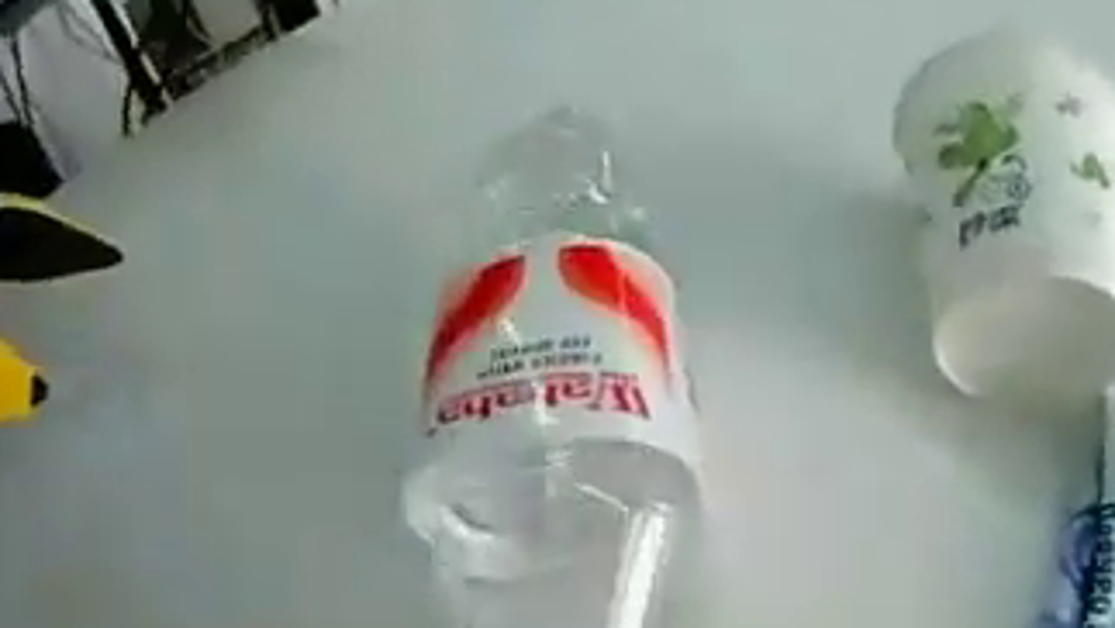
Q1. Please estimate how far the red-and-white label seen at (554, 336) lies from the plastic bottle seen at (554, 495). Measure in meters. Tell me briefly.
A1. Somewhere around 0.028 m.

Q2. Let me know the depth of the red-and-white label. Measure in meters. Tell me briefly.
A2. The depth is 0.126 m.

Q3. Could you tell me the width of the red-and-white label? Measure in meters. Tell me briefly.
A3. Looks like 0.048 m.

